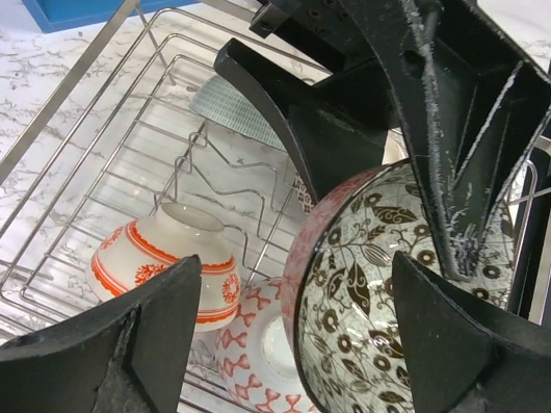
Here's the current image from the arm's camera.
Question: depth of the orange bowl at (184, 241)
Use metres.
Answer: The depth is 0.278 metres.

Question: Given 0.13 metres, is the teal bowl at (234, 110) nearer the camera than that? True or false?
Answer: false

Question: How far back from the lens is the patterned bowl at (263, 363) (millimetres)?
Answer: The patterned bowl at (263, 363) sits about 292 millimetres away.

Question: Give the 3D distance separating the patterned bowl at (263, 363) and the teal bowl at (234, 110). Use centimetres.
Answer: Roughly 18.7 centimetres in a straight line.

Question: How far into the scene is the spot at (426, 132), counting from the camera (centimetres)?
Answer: Looks like 13.3 centimetres.

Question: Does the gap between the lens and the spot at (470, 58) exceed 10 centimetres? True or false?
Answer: true

